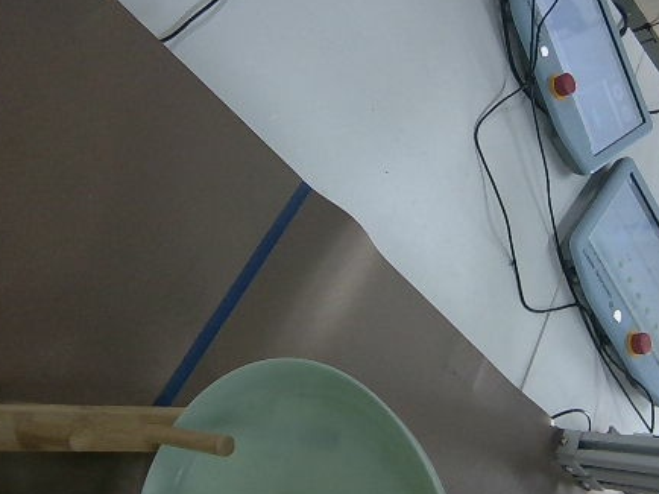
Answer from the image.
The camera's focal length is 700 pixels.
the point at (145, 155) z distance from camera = 49 cm
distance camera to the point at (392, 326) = 59 cm
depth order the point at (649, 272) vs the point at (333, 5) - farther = the point at (649, 272)
